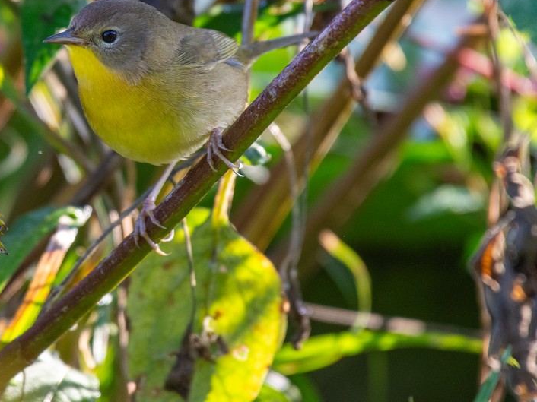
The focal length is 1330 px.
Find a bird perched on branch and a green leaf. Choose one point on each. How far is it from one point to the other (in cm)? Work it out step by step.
Bird perched on branch: pixel (158, 85), depth ≈ 40.7 cm
Green leaf: pixel (363, 345), depth ≈ 43.3 cm
Difference across the image ≈ 10.9 cm
Depth difference = 43.3 - 40.7 = 2.6 cm
Total distance = sqrt(difference across the image^2 + depth difference^2) = sqrt(10.9^2 + 2.6^2) = 11.2 cm
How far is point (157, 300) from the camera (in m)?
0.364
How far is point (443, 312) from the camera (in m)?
0.557
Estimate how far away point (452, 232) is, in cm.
54.0
